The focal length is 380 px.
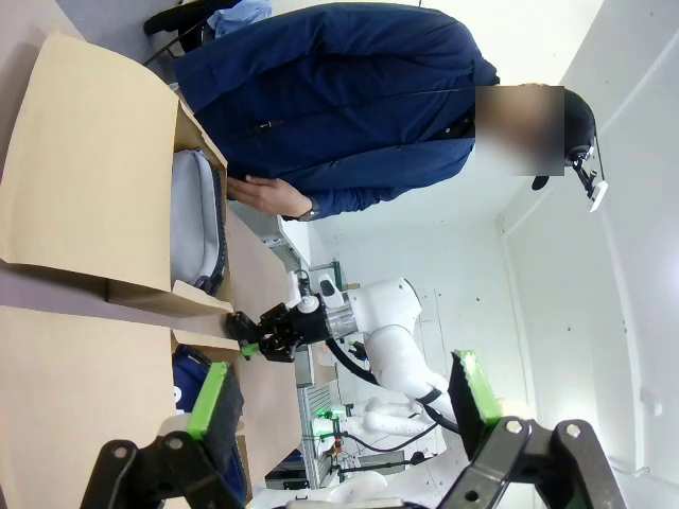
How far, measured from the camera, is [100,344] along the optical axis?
0.259 metres

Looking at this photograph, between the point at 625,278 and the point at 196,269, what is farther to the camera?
the point at 625,278

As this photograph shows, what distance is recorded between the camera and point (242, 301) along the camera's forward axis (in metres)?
0.807

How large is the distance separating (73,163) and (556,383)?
351.7 centimetres

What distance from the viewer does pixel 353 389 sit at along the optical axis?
343.7 centimetres

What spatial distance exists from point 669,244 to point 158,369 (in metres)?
2.336

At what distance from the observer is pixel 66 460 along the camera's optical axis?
0.640 feet

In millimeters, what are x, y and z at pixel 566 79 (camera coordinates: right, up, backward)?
(1667, 1335, -2270)

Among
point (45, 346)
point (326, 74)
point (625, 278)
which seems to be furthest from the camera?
point (625, 278)

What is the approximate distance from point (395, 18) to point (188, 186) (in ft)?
1.510

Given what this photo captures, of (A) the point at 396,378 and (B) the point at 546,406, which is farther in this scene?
(B) the point at 546,406

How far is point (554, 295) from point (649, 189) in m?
1.406

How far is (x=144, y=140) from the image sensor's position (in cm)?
34.3

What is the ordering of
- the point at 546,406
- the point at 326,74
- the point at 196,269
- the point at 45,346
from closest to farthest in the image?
the point at 45,346, the point at 196,269, the point at 326,74, the point at 546,406

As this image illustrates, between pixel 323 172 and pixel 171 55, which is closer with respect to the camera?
pixel 323 172

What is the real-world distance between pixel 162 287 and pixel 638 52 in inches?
99.09

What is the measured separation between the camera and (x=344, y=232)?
3.839m

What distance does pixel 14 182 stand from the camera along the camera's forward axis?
22.3cm

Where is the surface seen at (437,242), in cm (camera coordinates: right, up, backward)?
(100.8, 18.5, -387.3)

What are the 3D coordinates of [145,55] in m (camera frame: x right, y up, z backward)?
(-0.978, 1.034, -1.582)

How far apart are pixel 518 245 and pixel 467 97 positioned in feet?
10.358

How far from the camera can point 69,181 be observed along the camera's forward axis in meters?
0.260

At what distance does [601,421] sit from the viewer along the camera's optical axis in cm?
217.7
